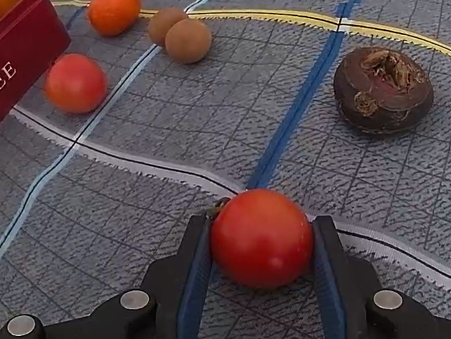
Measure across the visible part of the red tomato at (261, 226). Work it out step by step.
True size ≈ 3.0 cm
Opposite edges: (261, 188), (261, 288)
Size in the image = 288 - 188 = 100 px
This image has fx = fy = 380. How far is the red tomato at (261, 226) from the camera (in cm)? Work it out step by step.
Depth = focal length * true size / size in the image = 380 * 3.0 / 100 = 11.4 cm
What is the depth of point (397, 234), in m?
0.123
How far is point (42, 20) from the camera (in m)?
0.223
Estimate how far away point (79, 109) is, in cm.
18.5
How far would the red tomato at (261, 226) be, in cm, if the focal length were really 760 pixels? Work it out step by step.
Depth = focal length * true size / size in the image = 760 * 3.0 / 100 = 22.8 cm
